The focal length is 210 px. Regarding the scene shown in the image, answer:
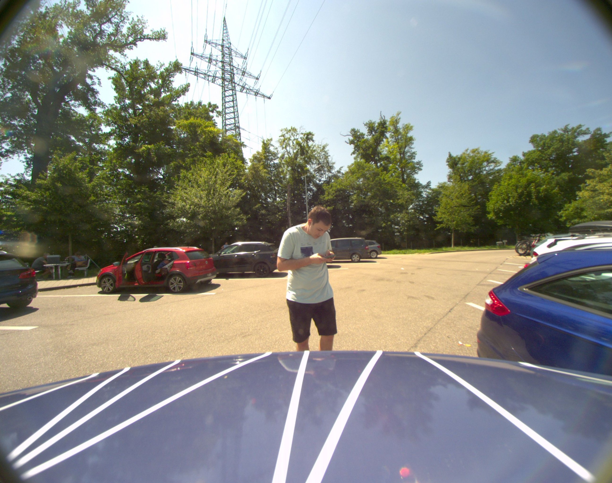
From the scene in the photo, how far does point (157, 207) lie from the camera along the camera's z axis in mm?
21261

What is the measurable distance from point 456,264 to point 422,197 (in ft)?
90.8

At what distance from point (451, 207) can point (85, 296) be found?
33.5 metres

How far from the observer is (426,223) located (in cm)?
3542

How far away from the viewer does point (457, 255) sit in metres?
18.8

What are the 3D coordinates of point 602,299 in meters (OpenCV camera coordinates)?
(1.69, 0.32, 1.23)

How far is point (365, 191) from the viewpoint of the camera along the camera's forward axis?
28.4m

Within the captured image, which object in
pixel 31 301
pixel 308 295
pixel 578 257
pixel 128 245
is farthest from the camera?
pixel 128 245

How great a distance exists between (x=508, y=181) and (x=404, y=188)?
1154 centimetres

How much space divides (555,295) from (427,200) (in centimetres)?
3897

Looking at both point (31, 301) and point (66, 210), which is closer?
point (31, 301)

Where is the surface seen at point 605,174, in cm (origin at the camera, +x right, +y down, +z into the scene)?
(1915, -445, 1378)

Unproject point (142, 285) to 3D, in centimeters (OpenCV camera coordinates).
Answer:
(-496, 124, 649)

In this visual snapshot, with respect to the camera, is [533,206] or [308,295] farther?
[533,206]

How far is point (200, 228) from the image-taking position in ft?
53.6

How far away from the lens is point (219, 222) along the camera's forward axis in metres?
16.4

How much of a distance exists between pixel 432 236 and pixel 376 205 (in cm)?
1429

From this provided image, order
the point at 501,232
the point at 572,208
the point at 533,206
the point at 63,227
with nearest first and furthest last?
1. the point at 63,227
2. the point at 533,206
3. the point at 572,208
4. the point at 501,232

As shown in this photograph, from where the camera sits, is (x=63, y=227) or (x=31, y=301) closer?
(x=31, y=301)

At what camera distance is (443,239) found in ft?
114

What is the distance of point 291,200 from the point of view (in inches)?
1012

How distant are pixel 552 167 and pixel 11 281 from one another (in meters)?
85.0

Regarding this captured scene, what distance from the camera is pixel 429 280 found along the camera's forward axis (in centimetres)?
838
